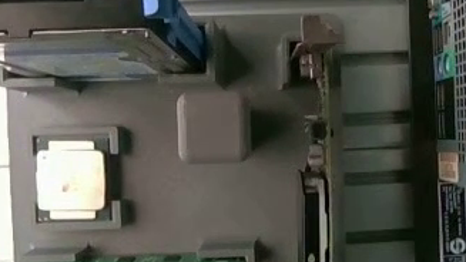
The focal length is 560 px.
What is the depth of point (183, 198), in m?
0.370
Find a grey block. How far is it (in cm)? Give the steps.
Position in the image: (213, 117)
Edge pixels: (213, 90), (213, 163)
Size in the image = 163 − 90 = 73 px
Actual size ≈ 3.0 cm
Depth = focal length × actual size ÷ size in the image = 560 × 3.0 ÷ 73 = 23.0 cm
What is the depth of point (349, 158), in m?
0.377
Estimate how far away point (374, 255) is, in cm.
37.9
